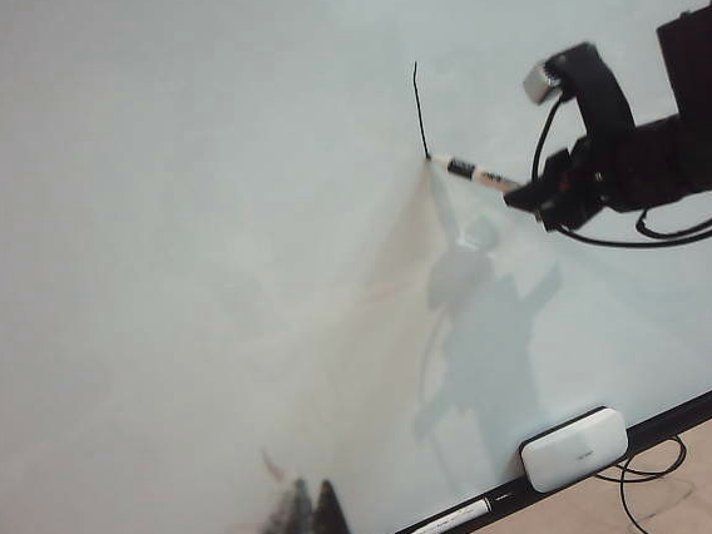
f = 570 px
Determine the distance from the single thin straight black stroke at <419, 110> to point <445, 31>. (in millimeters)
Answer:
76 millimeters.
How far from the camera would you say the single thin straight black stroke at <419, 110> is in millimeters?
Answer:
552 millimeters.
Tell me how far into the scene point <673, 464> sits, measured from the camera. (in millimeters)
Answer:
1510 millimeters.
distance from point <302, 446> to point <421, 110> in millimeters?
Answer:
364 millimeters.
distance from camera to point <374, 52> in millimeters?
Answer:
531 millimeters.
